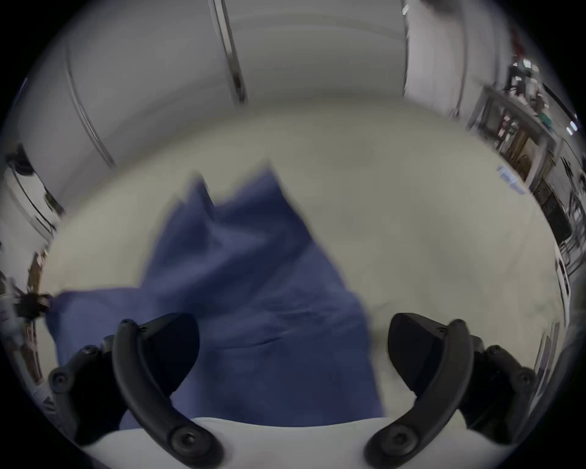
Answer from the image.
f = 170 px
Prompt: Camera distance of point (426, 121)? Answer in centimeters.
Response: 23.1 cm

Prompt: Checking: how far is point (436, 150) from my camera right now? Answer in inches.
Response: 6.8 in

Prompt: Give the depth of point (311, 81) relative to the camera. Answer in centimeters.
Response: 33.2 cm

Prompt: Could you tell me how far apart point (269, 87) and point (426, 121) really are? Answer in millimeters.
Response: 393 mm

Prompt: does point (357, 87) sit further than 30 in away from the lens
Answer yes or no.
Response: no

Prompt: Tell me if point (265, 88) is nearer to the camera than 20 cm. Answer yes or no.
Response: no

